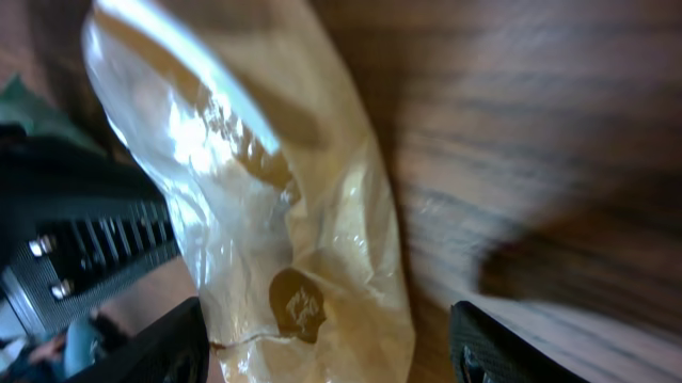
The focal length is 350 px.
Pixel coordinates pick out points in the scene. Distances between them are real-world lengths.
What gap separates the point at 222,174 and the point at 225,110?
0.053 ft

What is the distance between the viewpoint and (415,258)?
0.109m

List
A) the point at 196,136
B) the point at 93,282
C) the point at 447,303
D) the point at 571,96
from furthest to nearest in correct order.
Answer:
the point at 93,282
the point at 447,303
the point at 196,136
the point at 571,96

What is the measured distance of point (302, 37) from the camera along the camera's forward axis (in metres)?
0.091

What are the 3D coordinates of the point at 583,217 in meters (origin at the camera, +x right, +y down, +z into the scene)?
(0.053, 0.006, 0.076)

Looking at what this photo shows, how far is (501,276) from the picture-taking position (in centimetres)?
9.5

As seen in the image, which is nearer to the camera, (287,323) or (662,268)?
(662,268)

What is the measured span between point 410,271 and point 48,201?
12.2cm

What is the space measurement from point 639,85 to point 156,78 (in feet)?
0.344

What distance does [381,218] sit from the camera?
10.0 centimetres

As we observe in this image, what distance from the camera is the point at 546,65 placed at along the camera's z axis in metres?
0.068

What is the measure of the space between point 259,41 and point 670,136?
89 mm

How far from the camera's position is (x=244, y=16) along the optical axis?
9.0 centimetres

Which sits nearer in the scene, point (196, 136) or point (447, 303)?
point (196, 136)

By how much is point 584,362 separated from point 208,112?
4.61 inches

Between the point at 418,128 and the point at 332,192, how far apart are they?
0.028 metres

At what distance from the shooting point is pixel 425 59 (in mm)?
81

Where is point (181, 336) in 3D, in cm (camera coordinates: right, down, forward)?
(-3.6, 3.3, 7.7)

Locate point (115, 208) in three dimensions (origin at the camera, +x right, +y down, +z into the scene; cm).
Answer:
(-8.3, 0.6, 12.6)

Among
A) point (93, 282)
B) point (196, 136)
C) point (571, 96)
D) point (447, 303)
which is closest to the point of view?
point (571, 96)

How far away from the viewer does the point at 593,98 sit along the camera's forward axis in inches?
2.59

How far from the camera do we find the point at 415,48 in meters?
0.081

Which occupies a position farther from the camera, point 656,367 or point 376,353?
point 376,353
